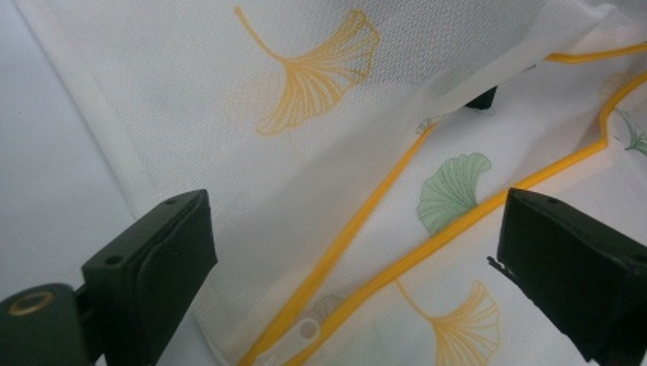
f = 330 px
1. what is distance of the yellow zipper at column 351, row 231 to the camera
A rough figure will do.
15 cm
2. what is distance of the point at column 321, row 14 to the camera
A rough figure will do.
18 cm
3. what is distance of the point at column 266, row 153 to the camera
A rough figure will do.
15 cm
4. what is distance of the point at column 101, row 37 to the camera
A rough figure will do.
15 cm
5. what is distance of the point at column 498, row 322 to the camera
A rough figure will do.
16 cm
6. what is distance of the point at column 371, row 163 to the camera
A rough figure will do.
16 cm
